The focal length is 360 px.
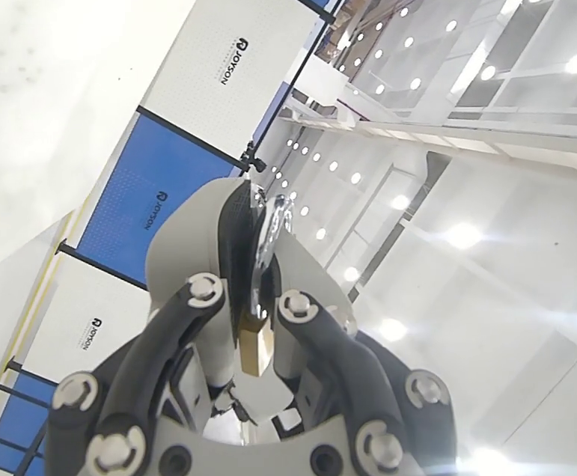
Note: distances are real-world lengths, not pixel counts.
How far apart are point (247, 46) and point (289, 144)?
9076mm

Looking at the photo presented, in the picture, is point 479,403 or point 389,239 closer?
point 479,403

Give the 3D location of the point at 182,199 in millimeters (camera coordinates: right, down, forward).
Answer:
(-987, -358, 3265)

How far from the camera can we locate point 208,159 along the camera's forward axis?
3.18m

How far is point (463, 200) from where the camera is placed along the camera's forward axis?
9.10 metres

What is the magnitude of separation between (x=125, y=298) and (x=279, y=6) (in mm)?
3142

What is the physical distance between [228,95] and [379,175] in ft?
27.70

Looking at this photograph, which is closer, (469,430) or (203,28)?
(203,28)

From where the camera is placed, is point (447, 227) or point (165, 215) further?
point (447, 227)

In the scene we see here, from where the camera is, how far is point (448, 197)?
31.024 feet

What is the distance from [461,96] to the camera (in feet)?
30.43

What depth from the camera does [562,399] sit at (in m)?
6.58

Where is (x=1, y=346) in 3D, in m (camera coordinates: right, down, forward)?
(-2.870, 1.098, 3.349)

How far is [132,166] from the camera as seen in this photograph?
312.8cm

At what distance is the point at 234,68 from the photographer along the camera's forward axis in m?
2.92

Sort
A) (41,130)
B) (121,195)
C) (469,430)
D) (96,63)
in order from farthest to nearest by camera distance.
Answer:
(469,430)
(121,195)
(96,63)
(41,130)

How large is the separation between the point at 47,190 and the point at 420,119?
10.60 meters

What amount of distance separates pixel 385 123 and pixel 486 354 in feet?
20.61

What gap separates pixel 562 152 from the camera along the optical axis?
6.38 metres

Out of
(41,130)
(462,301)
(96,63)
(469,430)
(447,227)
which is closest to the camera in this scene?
(41,130)

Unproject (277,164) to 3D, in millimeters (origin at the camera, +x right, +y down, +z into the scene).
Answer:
(-376, -2484, 12000)

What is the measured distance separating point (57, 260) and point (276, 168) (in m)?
9.13

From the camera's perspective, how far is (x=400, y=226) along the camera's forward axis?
10.26 m
